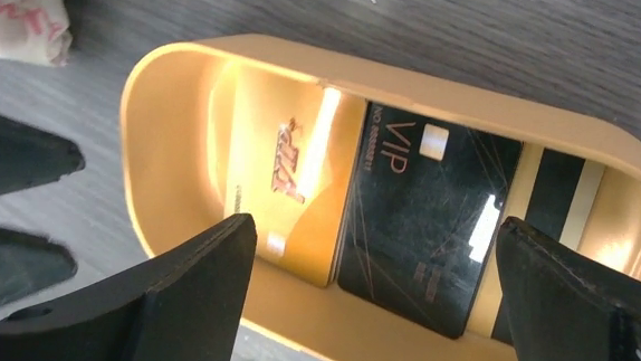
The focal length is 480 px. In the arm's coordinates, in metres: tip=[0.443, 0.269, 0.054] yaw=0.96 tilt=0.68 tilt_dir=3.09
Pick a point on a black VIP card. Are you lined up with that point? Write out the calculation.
Black VIP card: at (422, 207)
Where the gripper would land, going straight down: (401, 198)
Gap right in the picture ≈ 0.007 m
Gap up in the picture ≈ -0.003 m
Picture right, in the arm's axes = (cos(yaw), sin(yaw)) = (cos(0.96), sin(0.96)) = (0.574, 0.819)
Picture up, in the arm's axes = (-sin(yaw), cos(yaw)) = (-0.819, 0.574)
Move = gap right * picture right + gap up * picture up = 0.007 * (0.574, 0.819) + (-0.003) * (-0.819, 0.574) = (0.006, 0.004) m
Target = tip + move = (0.443, 0.269) + (0.006, 0.004) = (0.449, 0.273) m
Length of the move = sqrt(0.006^2 + 0.004^2) = 0.007 m
Lined up (within 0.02 m)? 0.007 < 0.02, so yes
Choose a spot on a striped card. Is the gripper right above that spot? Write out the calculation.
Striped card: at (557, 190)
Where the gripper would land, going straight down: (401, 198)
Gap right in the picture ≈ 0.051 m
Gap up in the picture ≈ 0.010 m
Picture right, in the arm's axes = (cos(yaw), sin(yaw)) = (cos(0.96), sin(0.96)) = (0.574, 0.819)
Picture up, in the arm's axes = (-sin(yaw), cos(yaw)) = (-0.819, 0.574)
Move = gap right * picture right + gap up * picture up = 0.051 * (0.574, 0.819) + 0.010 * (-0.819, 0.574) = (0.021, 0.048) m
Target = tip + move = (0.443, 0.269) + (0.021, 0.048) = (0.464, 0.317) m
Length of the move = sqrt(0.021^2 + 0.048^2) = 0.052 m
Lined up (within 0.02 m)? 0.052 >= 0.02, so no
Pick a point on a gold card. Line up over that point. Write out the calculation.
Gold card: at (283, 173)
Where the gripper would land, going straight down: (401, 198)
Gap right in the picture ≈ -0.050 m
Gap up in the picture ≈ 0.003 m
Picture right, in the arm's axes = (cos(yaw), sin(yaw)) = (cos(0.96), sin(0.96)) = (0.574, 0.819)
Picture up, in the arm's axes = (-sin(yaw), cos(yaw)) = (-0.819, 0.574)
Move = gap right * picture right + gap up * picture up = -0.050 * (0.574, 0.819) + 0.003 * (-0.819, 0.574) = (-0.031, -0.039) m
Target = tip + move = (0.443, 0.269) + (-0.031, -0.039) = (0.412, 0.230) m
Length of the move = sqrt((-0.031)^2 + (-0.039)^2) = 0.050 m
Lined up already (within 0.02 m)? 0.050 >= 0.02, so no
